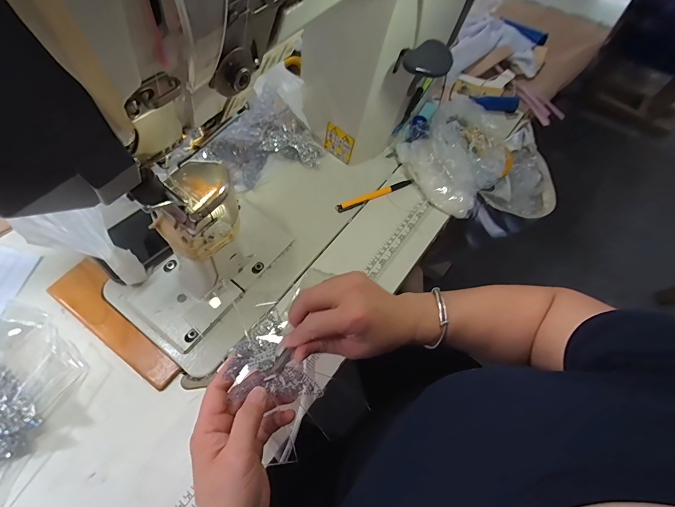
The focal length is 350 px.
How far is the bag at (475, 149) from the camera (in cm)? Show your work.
Endpoints: (398, 158), (545, 159)
Actual span ≈ 24.1 cm
Span in pixels = √((545 − 398)² + (159 − 158)²) = 147 px
Depth = focal length × actual span / span in pixels = 350 × 24.1 / 147 = 57.4 cm
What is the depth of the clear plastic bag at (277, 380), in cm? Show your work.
Endpoints: (274, 310), (284, 463)
Actual span ≈ 13.9 cm
Span in pixels = √((284 − 274)² + (463 − 310)²) = 153 px
Depth = focal length × actual span / span in pixels = 350 × 13.9 / 153 = 31.8 cm
